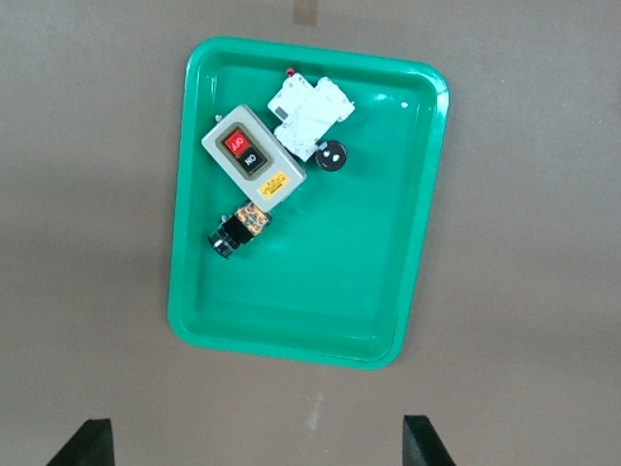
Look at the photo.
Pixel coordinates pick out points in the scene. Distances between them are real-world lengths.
Pixel x=213, y=455 and pixel x=607, y=128 sit about 59.0 centimeters from each other.
From the viewpoint of this photo, pixel x=373, y=215 is 54.0 centimeters away.
Comparing pixel x=213, y=455 with pixel x=607, y=128, the object at greater depth is pixel x=213, y=455.
Comparing pixel x=412, y=431 with pixel x=171, y=267, the object at greater depth is pixel x=171, y=267.
A straight line from pixel x=586, y=327 to pixel x=171, y=267 would be 47.3 centimeters long.
